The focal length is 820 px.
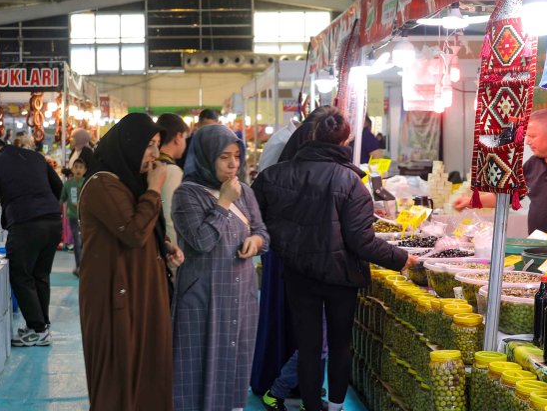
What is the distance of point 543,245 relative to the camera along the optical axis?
188 inches

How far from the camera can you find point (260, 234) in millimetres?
3956

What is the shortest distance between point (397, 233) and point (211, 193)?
2232 millimetres

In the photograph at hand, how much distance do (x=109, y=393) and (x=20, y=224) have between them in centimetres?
313

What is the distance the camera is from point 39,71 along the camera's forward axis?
41.4 feet

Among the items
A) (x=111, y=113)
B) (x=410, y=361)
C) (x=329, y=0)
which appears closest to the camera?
(x=410, y=361)

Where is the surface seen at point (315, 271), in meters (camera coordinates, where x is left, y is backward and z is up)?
(-0.20, -4.21, -0.33)

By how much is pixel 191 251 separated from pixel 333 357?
1.09 m

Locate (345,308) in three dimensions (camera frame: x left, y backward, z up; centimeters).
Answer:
(-36, -434, -53)

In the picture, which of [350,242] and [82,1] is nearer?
[350,242]

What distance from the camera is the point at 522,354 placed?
3.19 m

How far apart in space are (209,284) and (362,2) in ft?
10.0

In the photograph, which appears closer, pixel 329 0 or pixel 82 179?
pixel 82 179

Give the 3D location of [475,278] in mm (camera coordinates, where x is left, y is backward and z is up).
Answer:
(-935, -4074, -341)

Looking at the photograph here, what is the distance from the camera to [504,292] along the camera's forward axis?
3.74 metres

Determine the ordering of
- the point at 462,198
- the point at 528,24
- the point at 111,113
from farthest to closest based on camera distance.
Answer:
the point at 111,113, the point at 462,198, the point at 528,24

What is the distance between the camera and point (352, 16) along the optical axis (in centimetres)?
633

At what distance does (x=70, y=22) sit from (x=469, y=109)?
1571 cm

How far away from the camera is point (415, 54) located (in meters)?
6.80

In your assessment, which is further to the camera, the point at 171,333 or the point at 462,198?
the point at 462,198

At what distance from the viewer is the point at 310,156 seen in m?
4.30

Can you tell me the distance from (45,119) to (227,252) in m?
12.5

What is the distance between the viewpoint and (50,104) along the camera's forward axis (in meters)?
16.6
